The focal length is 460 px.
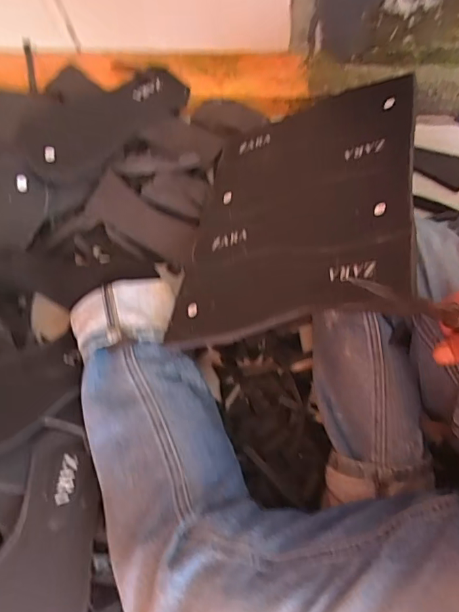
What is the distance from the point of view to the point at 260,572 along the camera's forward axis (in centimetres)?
32.3

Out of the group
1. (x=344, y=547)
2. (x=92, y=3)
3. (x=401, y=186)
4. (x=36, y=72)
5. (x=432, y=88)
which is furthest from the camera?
(x=92, y=3)

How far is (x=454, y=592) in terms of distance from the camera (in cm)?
31.6

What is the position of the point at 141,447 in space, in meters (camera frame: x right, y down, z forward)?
(-0.080, 0.131, 0.423)

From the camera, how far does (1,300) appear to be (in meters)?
0.591

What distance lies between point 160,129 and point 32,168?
17.5 cm

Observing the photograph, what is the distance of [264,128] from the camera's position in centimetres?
66.2

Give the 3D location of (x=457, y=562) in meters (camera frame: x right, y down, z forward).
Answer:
(0.177, 0.200, 0.326)

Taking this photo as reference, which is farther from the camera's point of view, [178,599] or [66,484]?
[66,484]

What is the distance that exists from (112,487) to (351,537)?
0.712 ft

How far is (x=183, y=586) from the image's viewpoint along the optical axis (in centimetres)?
31.3

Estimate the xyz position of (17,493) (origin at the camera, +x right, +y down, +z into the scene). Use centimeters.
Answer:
(-20.8, 18.7, 46.3)

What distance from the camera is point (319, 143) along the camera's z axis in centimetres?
55.8

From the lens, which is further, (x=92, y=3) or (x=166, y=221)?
(x=92, y=3)

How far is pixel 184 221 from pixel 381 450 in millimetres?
365

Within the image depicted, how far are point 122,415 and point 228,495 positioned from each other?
0.436ft

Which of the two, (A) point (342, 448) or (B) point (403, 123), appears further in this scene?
(B) point (403, 123)

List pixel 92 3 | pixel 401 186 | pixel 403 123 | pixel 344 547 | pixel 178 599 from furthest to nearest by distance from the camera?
pixel 92 3, pixel 403 123, pixel 401 186, pixel 344 547, pixel 178 599

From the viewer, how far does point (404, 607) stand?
1.022 ft

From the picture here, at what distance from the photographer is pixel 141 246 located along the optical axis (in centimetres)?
62.5

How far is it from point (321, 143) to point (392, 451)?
1.174ft

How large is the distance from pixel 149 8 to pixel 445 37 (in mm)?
706

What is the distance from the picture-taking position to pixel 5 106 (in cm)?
67.9
